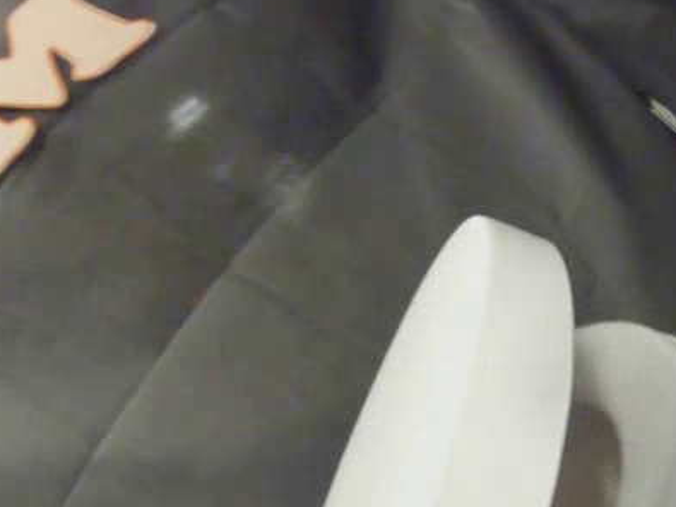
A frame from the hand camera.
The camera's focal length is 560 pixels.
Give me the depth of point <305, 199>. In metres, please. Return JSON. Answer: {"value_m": 0.704}
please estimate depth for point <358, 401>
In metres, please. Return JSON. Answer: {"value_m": 0.639}
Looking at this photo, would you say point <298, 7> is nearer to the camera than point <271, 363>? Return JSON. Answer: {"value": false}
